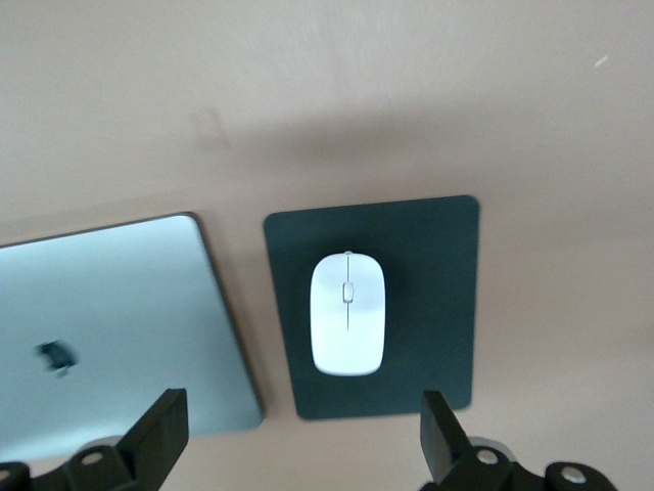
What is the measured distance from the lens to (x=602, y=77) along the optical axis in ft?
0.84

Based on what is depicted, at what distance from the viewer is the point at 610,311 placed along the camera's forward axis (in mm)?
325

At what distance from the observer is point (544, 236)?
0.30m

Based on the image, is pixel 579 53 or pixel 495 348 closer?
pixel 579 53

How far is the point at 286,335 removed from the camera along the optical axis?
33.5 centimetres

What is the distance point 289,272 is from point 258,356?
0.09 metres

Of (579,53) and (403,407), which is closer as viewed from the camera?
(579,53)

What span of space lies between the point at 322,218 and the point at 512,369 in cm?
21.8

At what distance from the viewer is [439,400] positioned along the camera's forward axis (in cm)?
13.7

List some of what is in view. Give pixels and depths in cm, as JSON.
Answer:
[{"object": "laptop", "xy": [133, 327], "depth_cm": 32.1}]

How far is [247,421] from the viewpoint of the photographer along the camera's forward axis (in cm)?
36.0

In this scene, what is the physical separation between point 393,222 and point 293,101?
0.364ft

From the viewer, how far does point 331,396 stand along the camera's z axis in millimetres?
361

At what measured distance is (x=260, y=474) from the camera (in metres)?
0.40

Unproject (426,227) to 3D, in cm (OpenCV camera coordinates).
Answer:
(7.2, -1.7, 29.7)

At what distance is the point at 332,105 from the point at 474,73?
0.10m

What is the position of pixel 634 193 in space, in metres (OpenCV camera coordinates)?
(0.222, -0.041, 0.286)
